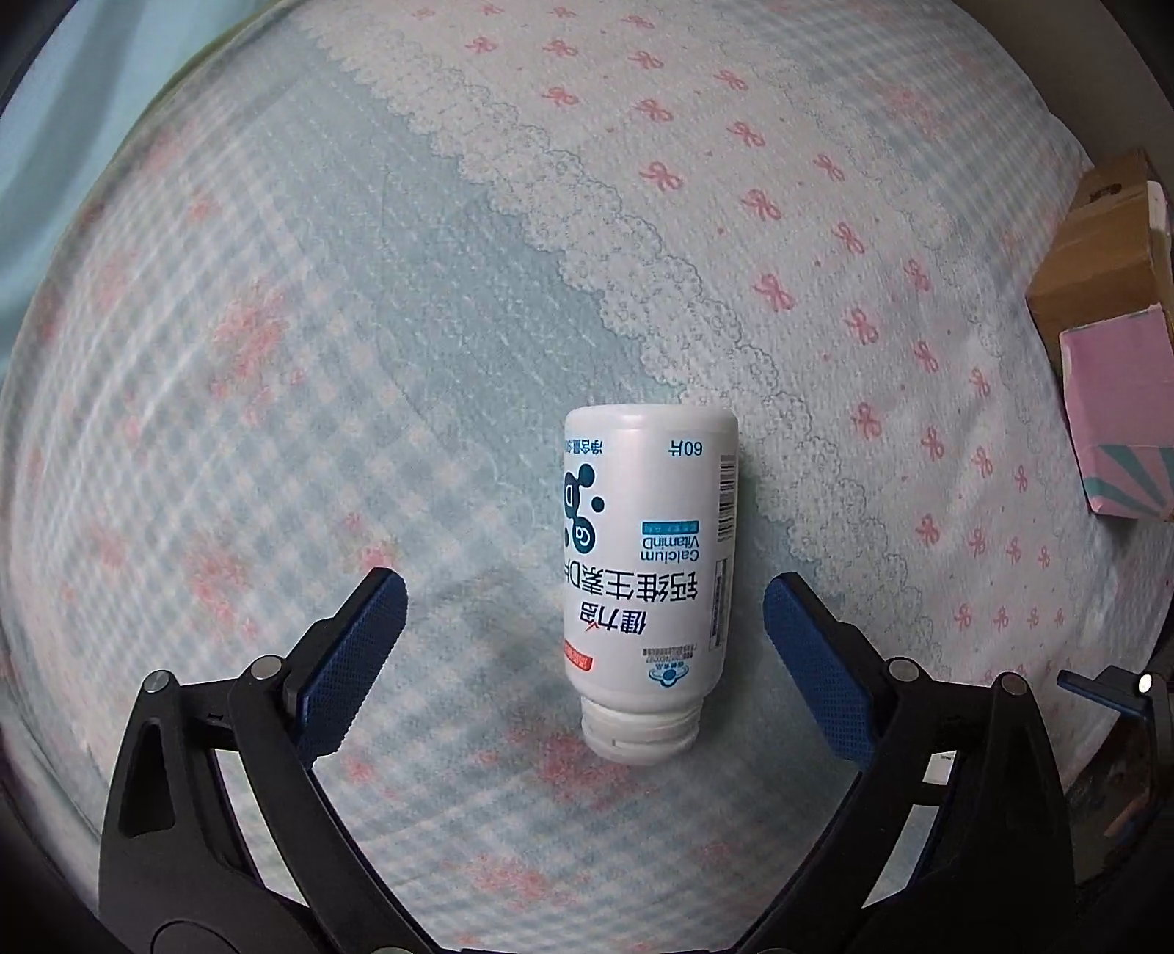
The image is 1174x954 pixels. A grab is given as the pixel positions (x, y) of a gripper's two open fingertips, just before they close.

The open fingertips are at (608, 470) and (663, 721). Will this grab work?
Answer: No

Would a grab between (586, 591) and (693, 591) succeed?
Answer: No

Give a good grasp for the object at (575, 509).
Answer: [[531, 591], [743, 586]]

